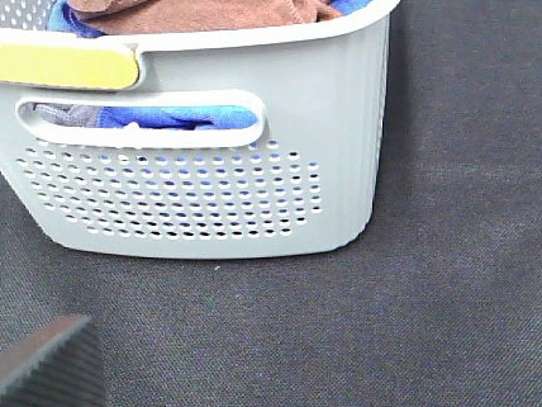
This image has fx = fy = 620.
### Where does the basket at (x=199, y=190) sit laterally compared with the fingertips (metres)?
It's 0.083 m left.

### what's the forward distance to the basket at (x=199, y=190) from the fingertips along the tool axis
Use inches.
9.4 in along the approach axis.

